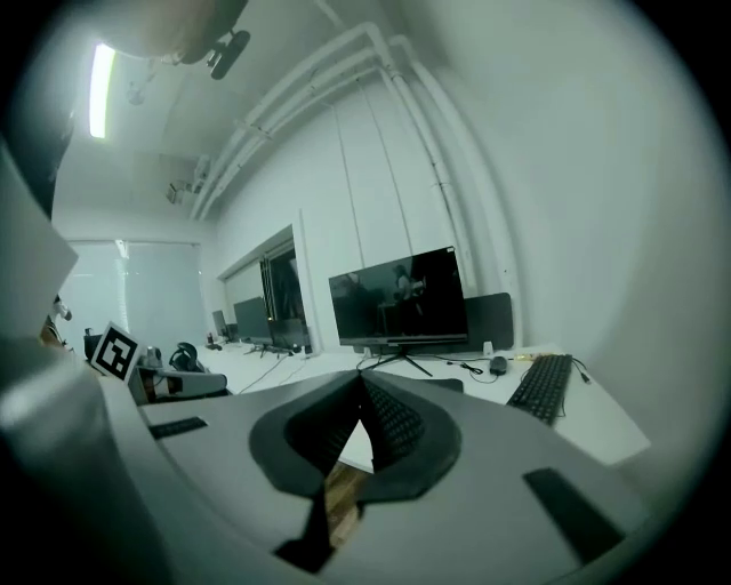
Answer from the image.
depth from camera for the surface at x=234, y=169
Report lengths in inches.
The surface at x=234, y=169 sits about 61.0 in away.
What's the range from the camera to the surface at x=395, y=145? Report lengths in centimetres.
Estimated at 89.5 cm.
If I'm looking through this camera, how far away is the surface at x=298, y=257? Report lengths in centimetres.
Maybe 132.2 cm.
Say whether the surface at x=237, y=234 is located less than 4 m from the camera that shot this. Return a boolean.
True
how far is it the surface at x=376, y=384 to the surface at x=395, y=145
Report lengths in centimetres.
The distance is about 125.6 cm.
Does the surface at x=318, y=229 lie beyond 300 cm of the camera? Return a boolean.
False
